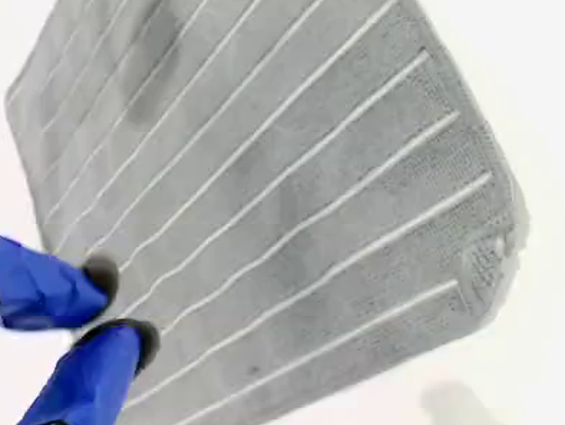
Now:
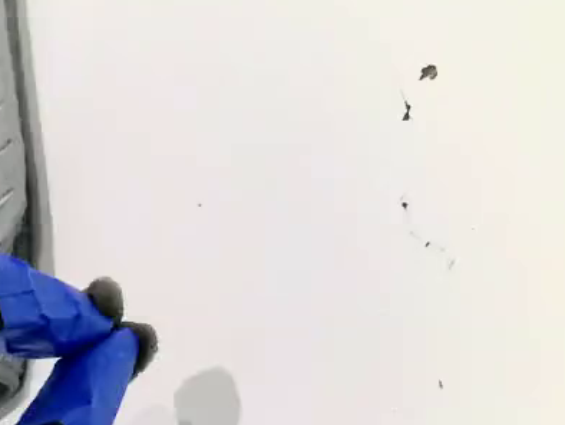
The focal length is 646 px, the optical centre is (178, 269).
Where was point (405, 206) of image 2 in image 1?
out of view
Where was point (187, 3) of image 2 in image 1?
out of view
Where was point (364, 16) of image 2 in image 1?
out of view
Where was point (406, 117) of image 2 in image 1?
out of view
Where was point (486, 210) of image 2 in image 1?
out of view
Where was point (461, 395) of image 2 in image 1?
out of view
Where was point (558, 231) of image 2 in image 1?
out of view
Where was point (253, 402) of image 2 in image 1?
out of view
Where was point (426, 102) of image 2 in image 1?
out of view
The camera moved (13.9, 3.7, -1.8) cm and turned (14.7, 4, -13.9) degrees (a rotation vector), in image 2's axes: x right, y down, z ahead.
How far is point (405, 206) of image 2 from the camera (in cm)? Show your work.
Match in image 1: out of view, so can't triangulate
Depth ≈ 14.5 cm
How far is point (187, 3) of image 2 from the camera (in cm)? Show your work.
Match in image 1: out of view, so can't triangulate
Depth ≈ 24.2 cm
